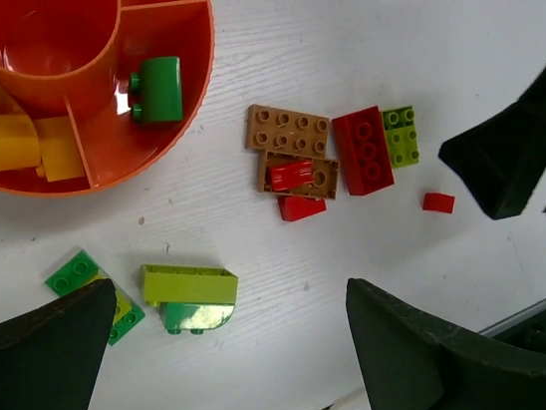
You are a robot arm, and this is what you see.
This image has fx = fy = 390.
Which way should the central cup at x=32, y=45 slide to get closer to the centre of the photo, left or right?
right
To shrink the gap between the lime-on-green stacked brick at x=188, y=297 and the central cup at x=32, y=45, which way in the picture should the lime-on-green stacked brick at x=188, y=297 be slid, left or right?
left
Does the lime-on-green stacked brick at x=188, y=297 come before or after the image centre in a right-to-left scan?
after
